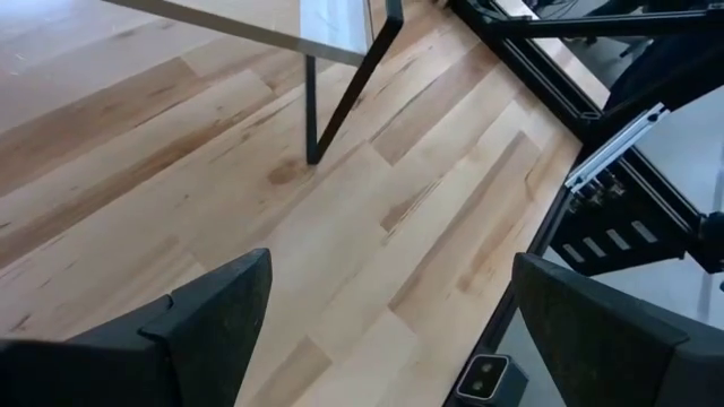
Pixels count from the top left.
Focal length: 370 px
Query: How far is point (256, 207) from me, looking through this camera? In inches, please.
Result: 12.8in.
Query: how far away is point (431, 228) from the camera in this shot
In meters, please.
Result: 0.393m.
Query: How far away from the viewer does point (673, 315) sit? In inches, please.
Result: 2.7in.
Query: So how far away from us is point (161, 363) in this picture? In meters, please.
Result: 0.058m.
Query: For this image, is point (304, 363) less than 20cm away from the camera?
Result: Nope.
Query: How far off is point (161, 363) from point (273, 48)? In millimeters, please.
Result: 401mm.
